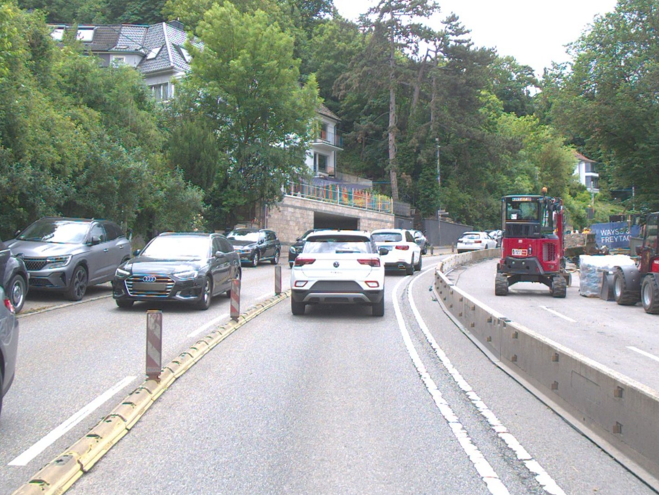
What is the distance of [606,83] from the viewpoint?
39.8 m

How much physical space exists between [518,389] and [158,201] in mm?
23315

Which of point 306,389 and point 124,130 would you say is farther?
point 124,130

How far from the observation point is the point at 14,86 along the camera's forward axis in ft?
60.8

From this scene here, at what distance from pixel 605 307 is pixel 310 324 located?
718cm

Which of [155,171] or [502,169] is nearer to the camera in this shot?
[155,171]

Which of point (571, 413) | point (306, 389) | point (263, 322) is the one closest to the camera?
point (571, 413)

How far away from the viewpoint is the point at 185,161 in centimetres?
3124

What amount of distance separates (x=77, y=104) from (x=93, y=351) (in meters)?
20.0

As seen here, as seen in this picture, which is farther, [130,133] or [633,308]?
[130,133]

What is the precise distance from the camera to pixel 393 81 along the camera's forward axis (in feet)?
201

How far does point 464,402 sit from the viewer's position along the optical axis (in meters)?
6.90

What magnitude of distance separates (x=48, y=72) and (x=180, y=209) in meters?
7.11

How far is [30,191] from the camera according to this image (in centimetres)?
1927

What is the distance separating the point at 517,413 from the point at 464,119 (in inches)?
2307

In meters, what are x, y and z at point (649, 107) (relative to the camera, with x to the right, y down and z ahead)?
(17.32, -7.22, 40.24)

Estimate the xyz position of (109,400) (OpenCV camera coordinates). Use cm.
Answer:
(-202, 134, 686)

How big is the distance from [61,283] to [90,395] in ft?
27.7

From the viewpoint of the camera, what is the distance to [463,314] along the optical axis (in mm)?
12721

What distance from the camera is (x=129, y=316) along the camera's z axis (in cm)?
1331

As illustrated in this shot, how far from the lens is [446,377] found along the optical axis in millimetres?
8132

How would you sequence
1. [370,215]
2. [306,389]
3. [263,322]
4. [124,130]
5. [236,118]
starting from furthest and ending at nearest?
[370,215]
[236,118]
[124,130]
[263,322]
[306,389]

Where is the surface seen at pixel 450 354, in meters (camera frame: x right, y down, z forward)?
(1.58, 1.33, 9.76)
